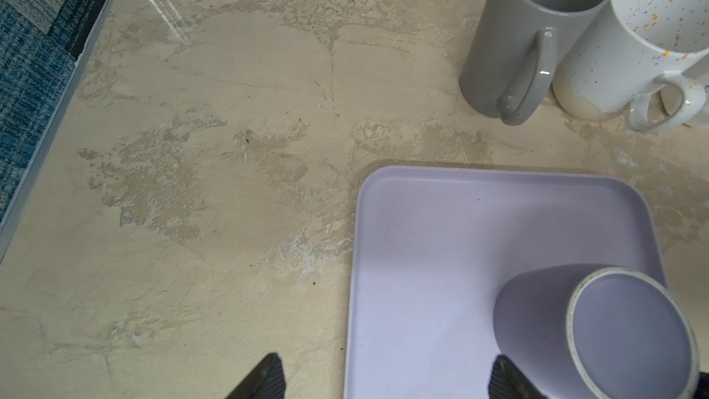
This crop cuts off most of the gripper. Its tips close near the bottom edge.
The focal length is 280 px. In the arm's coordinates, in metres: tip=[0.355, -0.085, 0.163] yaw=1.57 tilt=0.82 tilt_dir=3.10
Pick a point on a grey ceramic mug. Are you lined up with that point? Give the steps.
Grey ceramic mug: at (533, 27)
Spot straight below the gripper: (379, 344)
Gap right in the image ≈ 0.106 m
Gap up in the image ≈ 0.197 m
Image right, in the arm's axes = (cos(yaw), sin(yaw)) = (cos(1.57), sin(1.57)) = (0.001, 1.000)
Image up, in the arm's axes = (-sin(yaw), cos(yaw)) = (-1.000, 0.001)
Move = gap right · image right + gap up · image up = 0.106 · (0.001, 1.000) + 0.197 · (-1.000, 0.001) = (-0.197, 0.106) m
New position = tip + move = (0.355, -0.085) + (-0.197, 0.106) = (0.158, 0.021) m
Distance to move = √((-0.197)² + 0.106²) = 0.224 m
Lined up (within 0.02 m)? 0.224 ≥ 0.02, so no
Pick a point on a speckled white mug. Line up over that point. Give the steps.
Speckled white mug: at (657, 27)
Spot straight below the gripper: (379, 344)
Gap right in the image ≈ 0.255 m
Gap up in the image ≈ 0.251 m
Image right, in the arm's axes = (cos(yaw), sin(yaw)) = (cos(1.57), sin(1.57)) = (0.001, 1.000)
Image up, in the arm's axes = (-sin(yaw), cos(yaw)) = (-1.000, 0.001)
Move = gap right · image right + gap up · image up = 0.255 · (0.001, 1.000) + 0.251 · (-1.000, 0.001) = (-0.251, 0.255) m
New position = tip + move = (0.355, -0.085) + (-0.251, 0.255) = (0.104, 0.170) m
Distance to move = √((-0.251)² + 0.255²) = 0.358 m
Lined up to begin with (within 0.02 m)? 0.358 ≥ 0.02, so no
